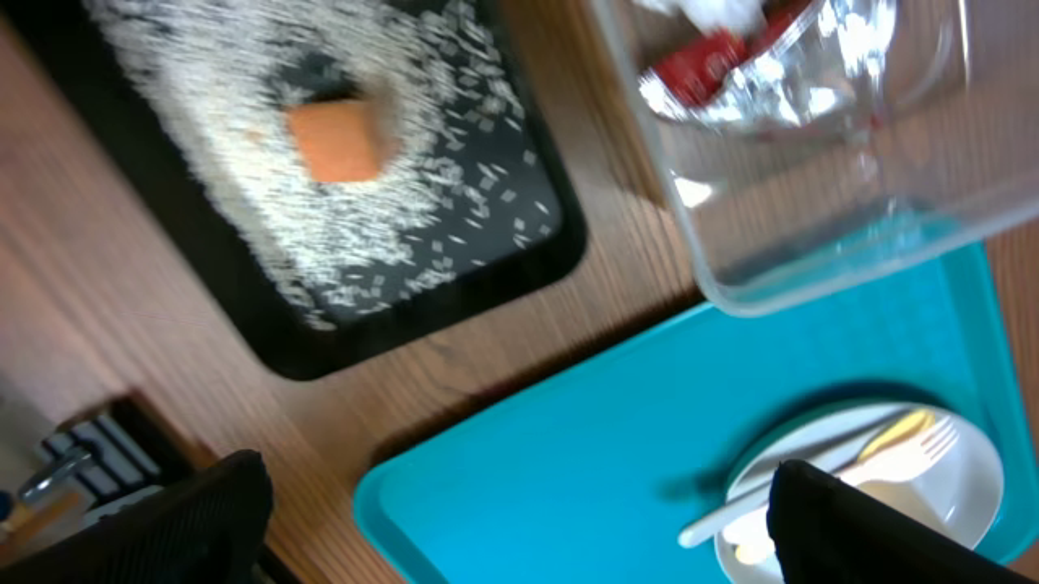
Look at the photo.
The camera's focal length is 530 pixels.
1. If an object sitting exactly at the photo's centre swapped places with the red wrapper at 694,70, which way would that object move, left or right?
right
2. Should someone behind the camera, looking the same way, grab the black tray at 301,351 with their right or left hand to avoid reaching across their body?
left
